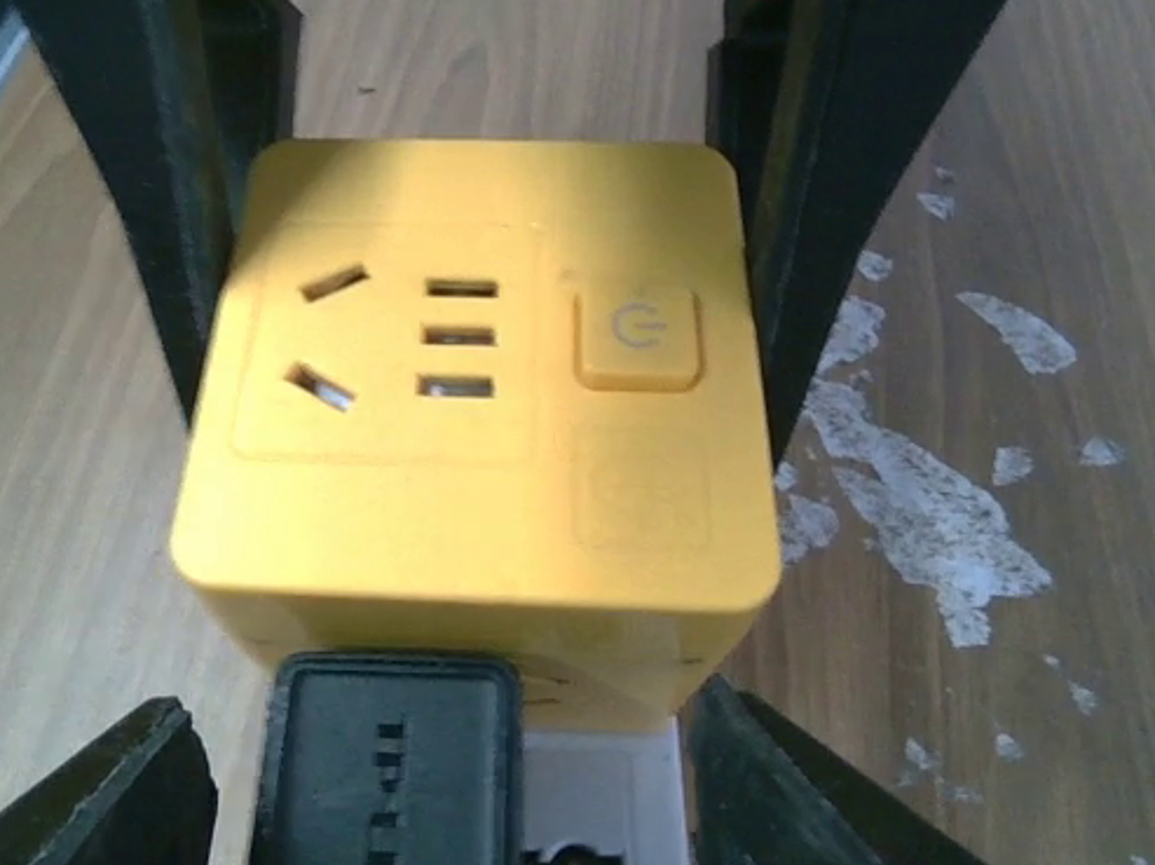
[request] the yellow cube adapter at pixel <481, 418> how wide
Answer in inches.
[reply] Around 2.3 in across.
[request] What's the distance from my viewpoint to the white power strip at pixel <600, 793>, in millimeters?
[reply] Close to 131 mm.
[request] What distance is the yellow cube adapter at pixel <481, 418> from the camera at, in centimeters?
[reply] Its depth is about 9.3 cm.
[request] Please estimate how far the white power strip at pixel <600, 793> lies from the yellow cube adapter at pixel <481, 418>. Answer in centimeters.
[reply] It's about 6.8 cm.
